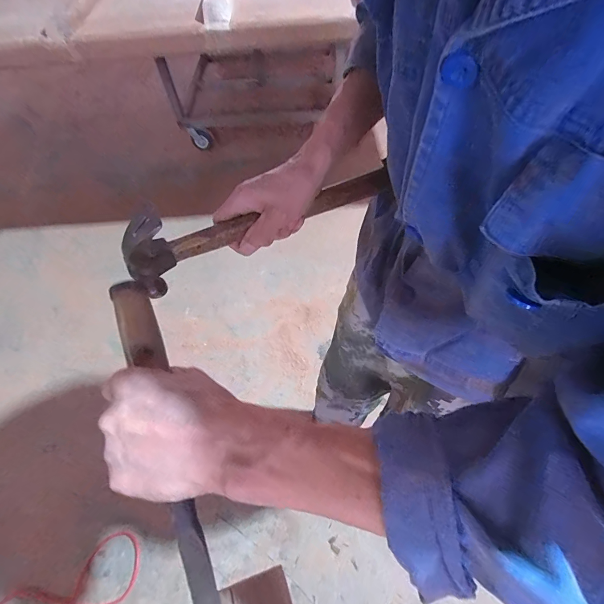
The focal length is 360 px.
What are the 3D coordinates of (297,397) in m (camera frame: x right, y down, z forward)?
(-0.017, 0.339, 1.270)

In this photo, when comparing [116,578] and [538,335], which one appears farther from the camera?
[116,578]

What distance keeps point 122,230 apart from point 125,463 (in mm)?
2054

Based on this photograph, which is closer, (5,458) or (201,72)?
(5,458)

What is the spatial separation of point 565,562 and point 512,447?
1.86 inches

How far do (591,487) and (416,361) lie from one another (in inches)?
10.45

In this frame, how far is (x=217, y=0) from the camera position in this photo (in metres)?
1.119

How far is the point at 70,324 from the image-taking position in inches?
66.87

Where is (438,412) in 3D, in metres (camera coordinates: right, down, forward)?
(0.172, 0.139, 0.450)

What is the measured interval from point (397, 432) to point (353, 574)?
3.401 ft

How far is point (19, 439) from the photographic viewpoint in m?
1.182

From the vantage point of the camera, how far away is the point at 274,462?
207 mm

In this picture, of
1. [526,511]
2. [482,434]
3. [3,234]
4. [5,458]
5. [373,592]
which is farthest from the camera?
[3,234]

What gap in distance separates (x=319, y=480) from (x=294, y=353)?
3.873 feet

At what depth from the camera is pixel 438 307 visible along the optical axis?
1.115 ft

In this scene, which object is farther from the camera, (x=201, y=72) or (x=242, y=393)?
(x=201, y=72)

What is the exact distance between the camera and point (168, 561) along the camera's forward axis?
0.983m

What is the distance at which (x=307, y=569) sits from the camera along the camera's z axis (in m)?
1.008

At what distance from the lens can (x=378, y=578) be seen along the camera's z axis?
38.18 inches

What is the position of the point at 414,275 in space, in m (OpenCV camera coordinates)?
(0.113, -0.027, 0.358)

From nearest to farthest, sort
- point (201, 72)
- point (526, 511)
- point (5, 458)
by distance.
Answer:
point (526, 511) < point (5, 458) < point (201, 72)

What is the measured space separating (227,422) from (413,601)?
1.047 meters

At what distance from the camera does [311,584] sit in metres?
0.994
